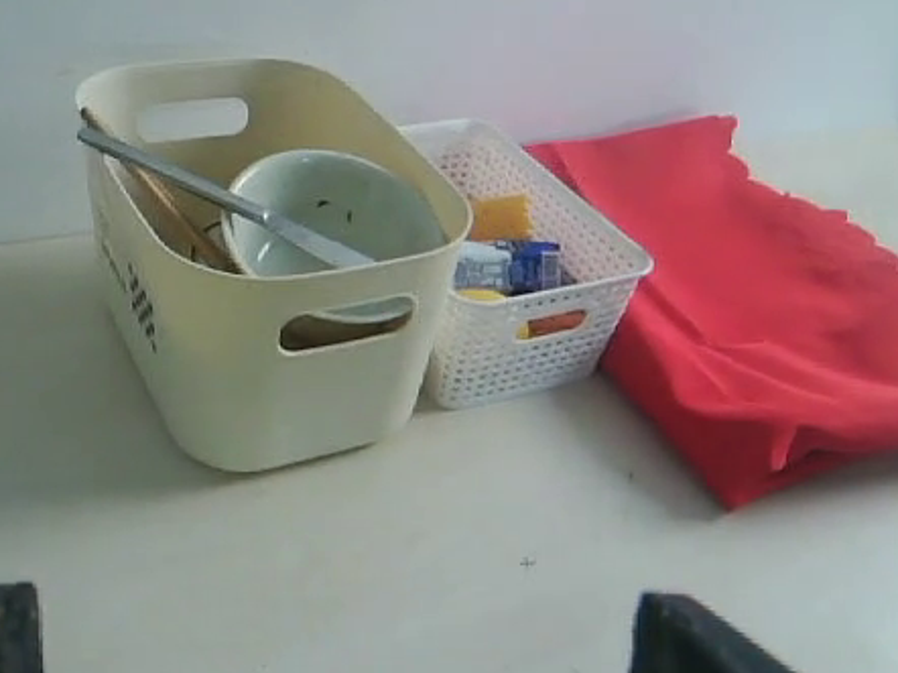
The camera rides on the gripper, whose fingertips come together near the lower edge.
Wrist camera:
The bin seen at x=230, y=366 is located 389 millimetres from the end effector's fingertips.
